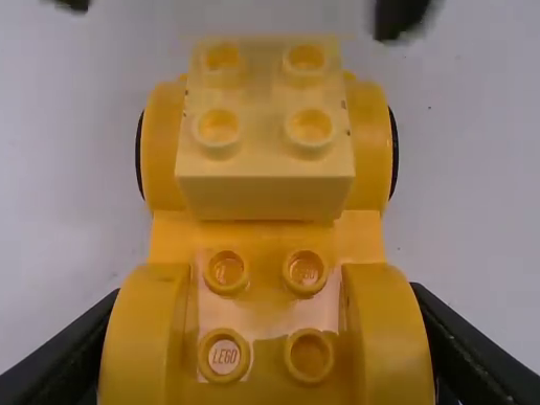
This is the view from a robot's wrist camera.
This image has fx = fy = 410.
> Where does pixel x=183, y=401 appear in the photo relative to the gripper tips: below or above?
below
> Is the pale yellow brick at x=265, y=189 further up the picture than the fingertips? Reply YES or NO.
YES
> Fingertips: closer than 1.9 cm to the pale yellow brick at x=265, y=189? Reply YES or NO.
NO
